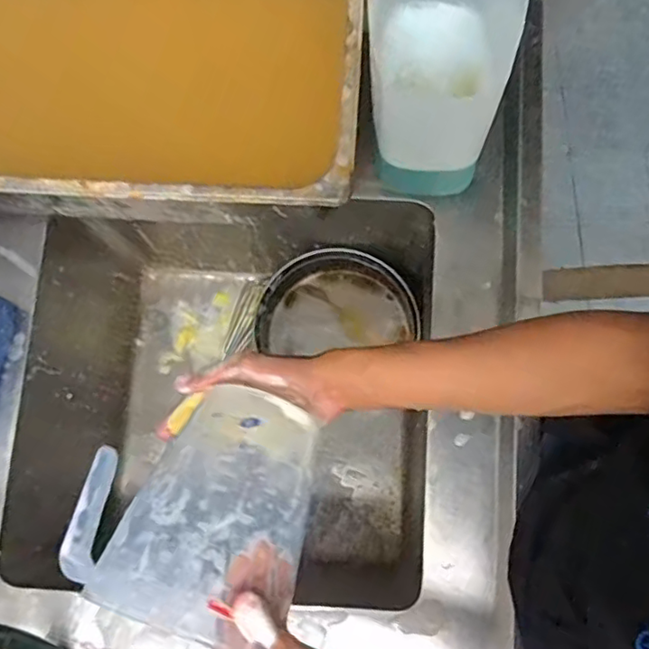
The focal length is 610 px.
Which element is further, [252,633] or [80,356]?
[80,356]

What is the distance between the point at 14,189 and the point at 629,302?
1336 mm

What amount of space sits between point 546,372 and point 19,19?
2.155ft

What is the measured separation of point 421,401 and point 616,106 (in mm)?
1406

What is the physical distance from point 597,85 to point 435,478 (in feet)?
4.451

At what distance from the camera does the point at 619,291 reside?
1434 mm

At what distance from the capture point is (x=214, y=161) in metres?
0.783

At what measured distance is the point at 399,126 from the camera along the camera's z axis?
0.633 meters

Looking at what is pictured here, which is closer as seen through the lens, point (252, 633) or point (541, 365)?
point (252, 633)

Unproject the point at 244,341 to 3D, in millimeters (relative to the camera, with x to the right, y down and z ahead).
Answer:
(-125, 29, 969)

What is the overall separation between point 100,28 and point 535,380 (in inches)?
23.80

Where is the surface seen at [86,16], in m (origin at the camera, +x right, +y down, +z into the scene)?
(-0.257, -0.333, 0.697)

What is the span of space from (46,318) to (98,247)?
0.156 m

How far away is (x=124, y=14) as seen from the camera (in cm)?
69.9

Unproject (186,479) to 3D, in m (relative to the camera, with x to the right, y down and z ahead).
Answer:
(-0.097, 0.112, 0.432)

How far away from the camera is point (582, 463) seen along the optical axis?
1.599 feet

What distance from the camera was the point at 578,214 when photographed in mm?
1486

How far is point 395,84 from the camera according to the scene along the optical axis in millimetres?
629

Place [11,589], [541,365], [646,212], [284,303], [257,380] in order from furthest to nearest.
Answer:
[646,212] → [284,303] → [11,589] → [257,380] → [541,365]

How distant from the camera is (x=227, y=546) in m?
0.405

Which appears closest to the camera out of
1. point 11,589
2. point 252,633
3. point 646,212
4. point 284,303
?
point 252,633

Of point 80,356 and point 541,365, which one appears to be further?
point 80,356

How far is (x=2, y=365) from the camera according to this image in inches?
26.45
